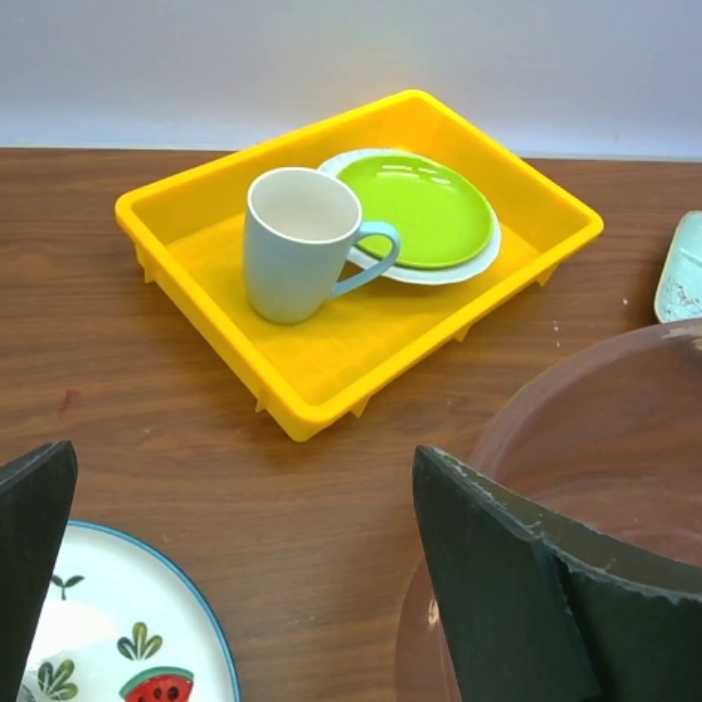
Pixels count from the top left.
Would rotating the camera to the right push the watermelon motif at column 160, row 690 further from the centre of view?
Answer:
yes
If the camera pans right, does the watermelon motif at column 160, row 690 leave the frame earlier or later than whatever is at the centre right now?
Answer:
earlier
